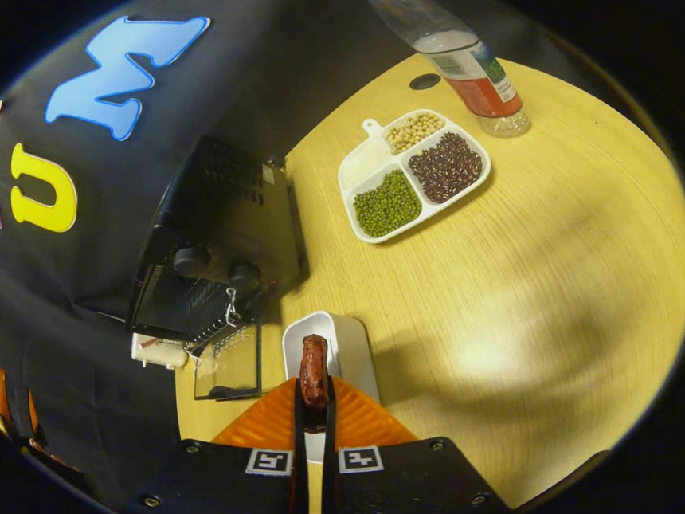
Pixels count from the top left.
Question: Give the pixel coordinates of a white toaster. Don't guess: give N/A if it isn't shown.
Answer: N/A

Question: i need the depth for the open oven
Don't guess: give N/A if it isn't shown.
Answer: I'd say 9.1 inches.

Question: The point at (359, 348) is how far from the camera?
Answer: The camera is 8.0 inches from the point at (359, 348).

